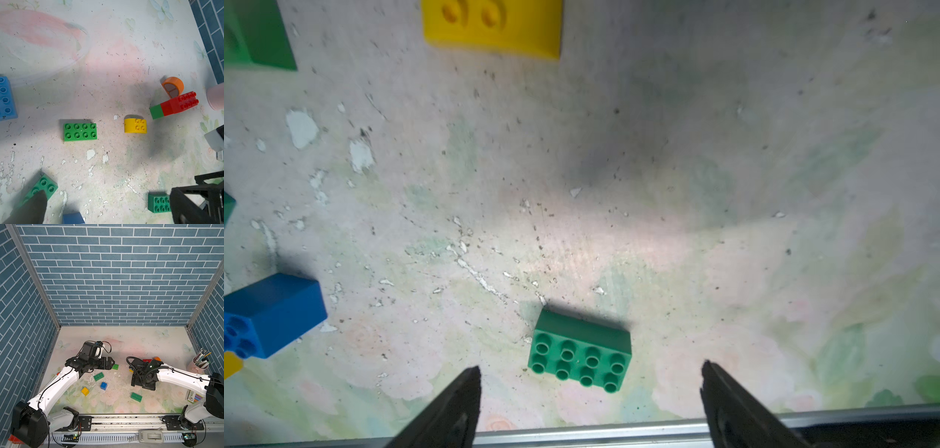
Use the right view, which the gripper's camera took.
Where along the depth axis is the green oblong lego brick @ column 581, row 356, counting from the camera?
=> Around 16.4 centimeters.
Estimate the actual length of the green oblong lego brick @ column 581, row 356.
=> Around 6.2 centimeters.
